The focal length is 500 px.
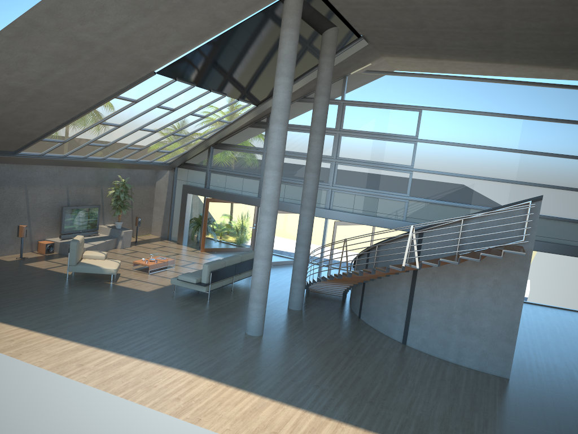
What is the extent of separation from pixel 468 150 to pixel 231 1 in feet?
28.5

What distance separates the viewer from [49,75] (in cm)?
964

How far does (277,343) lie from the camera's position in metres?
10.2

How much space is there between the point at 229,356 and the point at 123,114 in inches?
273

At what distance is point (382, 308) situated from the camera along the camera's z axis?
1166 cm

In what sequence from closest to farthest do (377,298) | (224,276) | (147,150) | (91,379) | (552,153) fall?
(91,379) → (377,298) → (224,276) → (552,153) → (147,150)

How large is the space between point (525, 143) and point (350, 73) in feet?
18.3

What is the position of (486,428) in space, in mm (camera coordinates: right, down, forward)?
(3060, 3270, 7743)

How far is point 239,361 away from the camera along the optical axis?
909 cm

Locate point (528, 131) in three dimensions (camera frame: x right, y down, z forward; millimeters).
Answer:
(6889, -2442, 14391)

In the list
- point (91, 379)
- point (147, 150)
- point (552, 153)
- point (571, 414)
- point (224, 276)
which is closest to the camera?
point (91, 379)

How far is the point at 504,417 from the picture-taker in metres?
8.19

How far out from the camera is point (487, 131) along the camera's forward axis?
14628mm

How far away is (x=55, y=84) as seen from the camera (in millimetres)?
10060

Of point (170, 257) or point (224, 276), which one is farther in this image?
point (170, 257)

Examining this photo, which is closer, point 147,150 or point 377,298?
point 377,298

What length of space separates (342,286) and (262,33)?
6.45 m

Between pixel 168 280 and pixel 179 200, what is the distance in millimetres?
6040

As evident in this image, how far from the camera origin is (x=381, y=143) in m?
15.5

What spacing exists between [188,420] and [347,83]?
463 inches

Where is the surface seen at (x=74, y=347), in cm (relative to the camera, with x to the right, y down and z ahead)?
(-379, 229, 883)

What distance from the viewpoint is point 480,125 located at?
1466cm

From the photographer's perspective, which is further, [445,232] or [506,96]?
[506,96]
